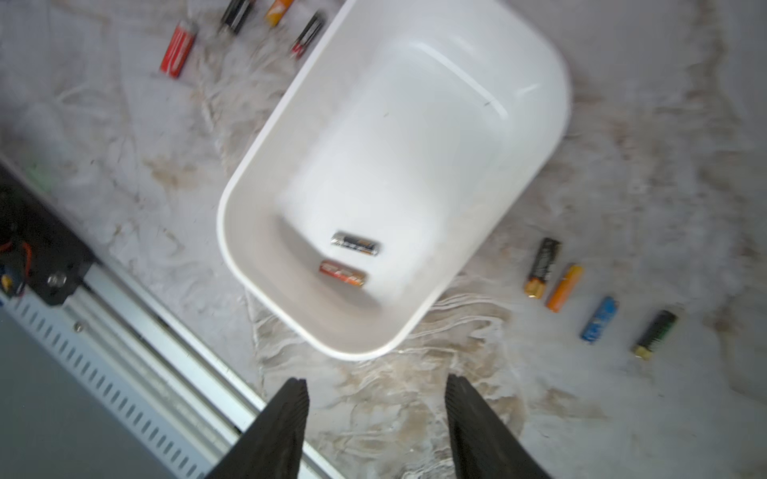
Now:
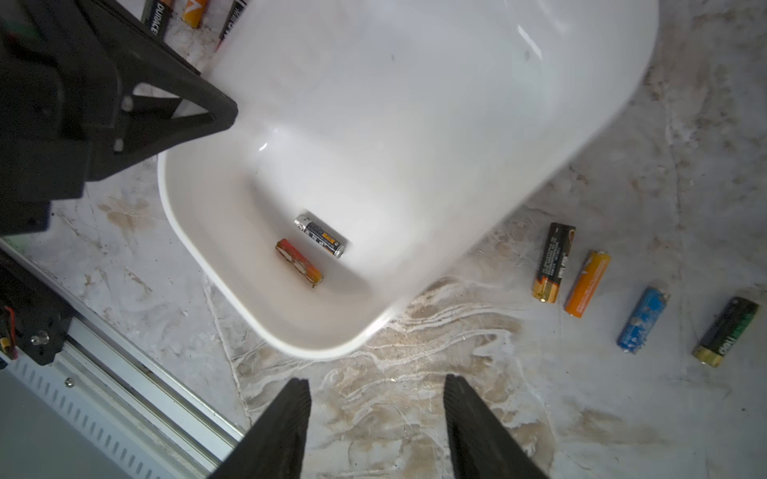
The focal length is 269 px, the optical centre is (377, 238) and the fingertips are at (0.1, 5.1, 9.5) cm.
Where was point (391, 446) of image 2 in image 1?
[391, 410]
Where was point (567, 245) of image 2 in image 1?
[555, 256]
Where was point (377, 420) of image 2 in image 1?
[381, 386]
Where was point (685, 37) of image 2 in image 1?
[648, 120]
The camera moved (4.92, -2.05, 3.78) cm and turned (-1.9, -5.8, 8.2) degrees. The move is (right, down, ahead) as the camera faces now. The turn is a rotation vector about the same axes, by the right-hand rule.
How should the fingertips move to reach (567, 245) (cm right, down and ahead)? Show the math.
Match in image 1: (555, 256)
Lens distortion: small
With the camera's turn undone = (555, 256) rotated by (1.9, 5.8, -8.2) degrees = (597, 219)
Parallax in x = 597 − 567 = 30 px
Pixels from centre = 597 − 377 = 220 px
Depth = (focal length × move right − pixels from centre × move ahead) ÷ parallax = (269 × 4.92 − 220 × 3.78) ÷ 30 = (1323.48 − 831.6) ÷ 30 = 491.88 ÷ 30 = 16.4 cm
Right of the camera = (x − centre x) × depth ÷ focal length = (567 − 377) × 16.4 ÷ 269 = 11.6 cm
Down from the camera = (y − centre y) × depth ÷ focal length = (245 − 238) × 16.4 ÷ 269 = 0.4 cm
From the fingertips = (right, down, depth) − fingertips = (11.6, 0.4, 16.4) − (0.1, 5.1, 9.5) = (11.5, -4.7, 6.9) cm
Is that point where the fingertips would close? no
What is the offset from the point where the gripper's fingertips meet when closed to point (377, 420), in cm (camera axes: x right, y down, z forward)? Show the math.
Match in image 1: (381, 386)
Lens distortion: small
With the camera's turn undone = (381, 386) rotated by (1.9, 5.8, -8.2) degrees = (428, 372)
Parallax in x = 428 − 377 = 51 px
Pixels from centre = 428 − 377 = 51 px
Depth = (focal length × move right − pixels from centre × move ahead) ÷ parallax = (269 × 4.92 − 51 × 3.78) ÷ 51 = (1323.48 − 192.78) ÷ 51 = 1130.7 ÷ 51 = 22.2 cm
Right of the camera ≈ 0.0 cm
Down from the camera ≈ 14.1 cm
From the fingertips = (right, down, depth) − fingertips = (0.0, 14.1, 22.2) − (0.1, 5.1, 9.5) = (-0.1, 9.0, 12.7) cm
Is that point where the fingertips would close? no
